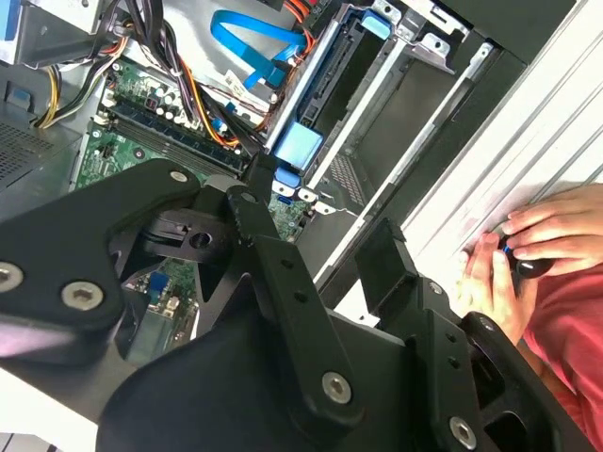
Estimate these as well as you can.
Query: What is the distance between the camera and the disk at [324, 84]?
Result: It's about 228 mm away.
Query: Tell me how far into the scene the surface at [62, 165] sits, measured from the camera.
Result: Looks like 368 mm.
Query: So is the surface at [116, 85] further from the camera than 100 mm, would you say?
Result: yes
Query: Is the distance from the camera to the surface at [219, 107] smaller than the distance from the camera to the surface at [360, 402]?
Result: no
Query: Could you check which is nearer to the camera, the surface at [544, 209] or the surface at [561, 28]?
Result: the surface at [561, 28]
